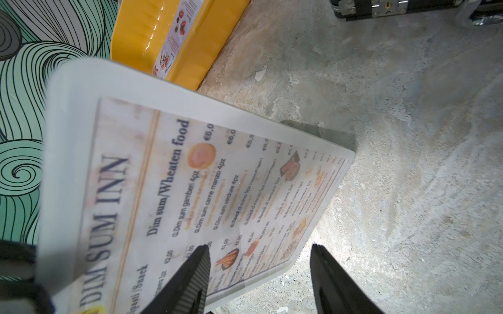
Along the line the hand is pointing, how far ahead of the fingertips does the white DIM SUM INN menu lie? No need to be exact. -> 0.01 meters
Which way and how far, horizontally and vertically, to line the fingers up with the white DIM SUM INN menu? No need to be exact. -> 0.03 meters to the left, then 0.04 meters up
